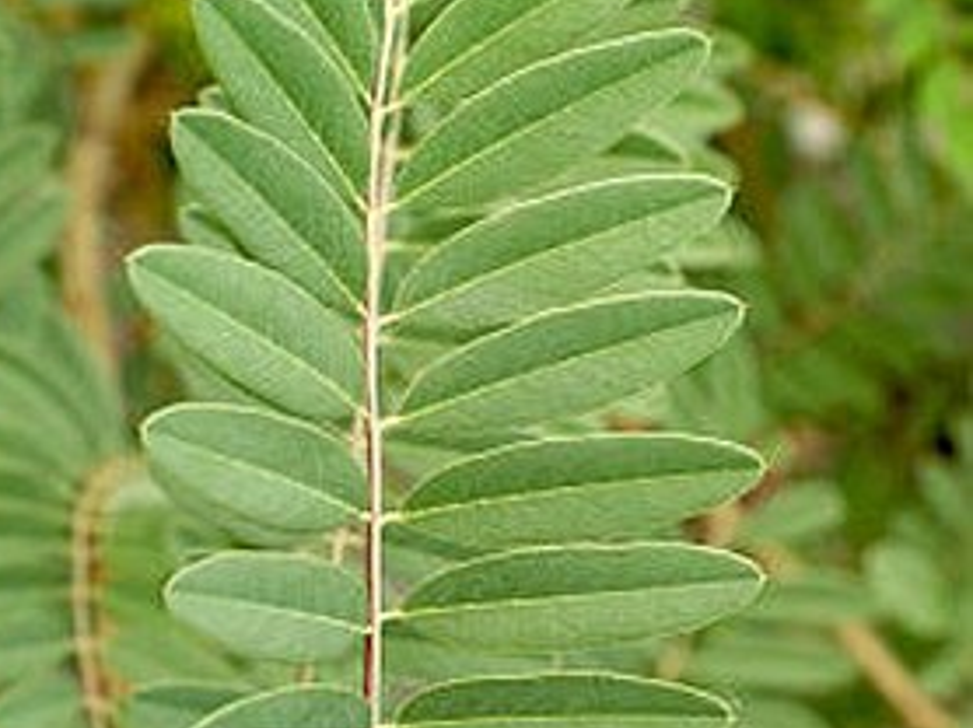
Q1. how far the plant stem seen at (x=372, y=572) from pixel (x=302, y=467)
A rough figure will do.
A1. 1 cm

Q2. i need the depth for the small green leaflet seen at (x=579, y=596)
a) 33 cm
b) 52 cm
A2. a

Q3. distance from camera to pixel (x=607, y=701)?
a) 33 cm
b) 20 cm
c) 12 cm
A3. a

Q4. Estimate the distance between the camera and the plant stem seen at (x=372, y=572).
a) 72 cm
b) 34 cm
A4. b

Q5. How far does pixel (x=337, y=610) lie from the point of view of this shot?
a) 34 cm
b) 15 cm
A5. a

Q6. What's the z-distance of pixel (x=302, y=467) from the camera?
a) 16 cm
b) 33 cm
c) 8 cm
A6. b

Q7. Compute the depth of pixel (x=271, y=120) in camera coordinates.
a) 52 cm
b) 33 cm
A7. b

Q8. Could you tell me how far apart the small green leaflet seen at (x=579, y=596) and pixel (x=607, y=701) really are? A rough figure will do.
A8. 1 cm

